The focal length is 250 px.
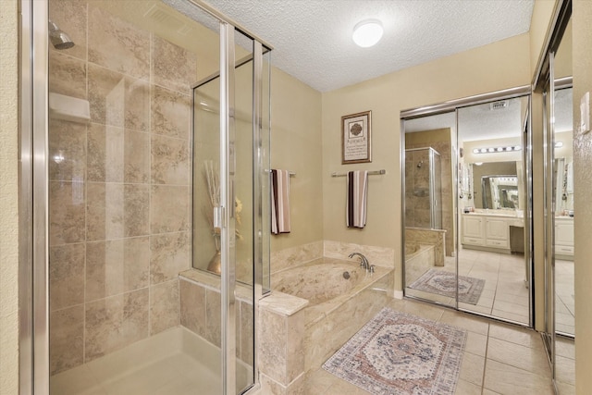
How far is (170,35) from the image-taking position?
179 centimetres

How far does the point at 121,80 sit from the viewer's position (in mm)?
1608

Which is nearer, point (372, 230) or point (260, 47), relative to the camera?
point (260, 47)

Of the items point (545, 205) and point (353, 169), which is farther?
point (353, 169)

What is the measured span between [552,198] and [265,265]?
1727 millimetres

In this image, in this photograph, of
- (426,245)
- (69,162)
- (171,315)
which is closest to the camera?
(69,162)

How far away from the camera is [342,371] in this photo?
62.8 inches

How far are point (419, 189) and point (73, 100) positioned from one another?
9.38 ft

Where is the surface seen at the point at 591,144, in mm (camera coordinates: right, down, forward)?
(858, -153, 738)

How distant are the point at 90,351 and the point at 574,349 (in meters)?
2.35

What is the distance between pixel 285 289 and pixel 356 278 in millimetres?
745

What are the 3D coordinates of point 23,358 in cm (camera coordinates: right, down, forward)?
(-79, 47, 73)

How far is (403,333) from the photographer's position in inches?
78.7

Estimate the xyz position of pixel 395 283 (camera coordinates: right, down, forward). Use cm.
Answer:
(106, 92, 271)

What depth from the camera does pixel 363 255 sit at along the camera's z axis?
2.78m

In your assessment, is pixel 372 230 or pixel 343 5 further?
pixel 372 230

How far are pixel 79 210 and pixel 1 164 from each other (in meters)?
0.97

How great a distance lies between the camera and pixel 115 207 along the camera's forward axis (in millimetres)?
1605

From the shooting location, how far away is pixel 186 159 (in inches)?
70.5

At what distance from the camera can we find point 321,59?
2.52 meters

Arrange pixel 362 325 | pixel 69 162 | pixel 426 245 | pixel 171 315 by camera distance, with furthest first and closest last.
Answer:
pixel 426 245 → pixel 362 325 → pixel 171 315 → pixel 69 162

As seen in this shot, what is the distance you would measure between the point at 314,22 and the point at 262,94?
965 mm

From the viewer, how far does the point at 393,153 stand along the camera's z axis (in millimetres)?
2740
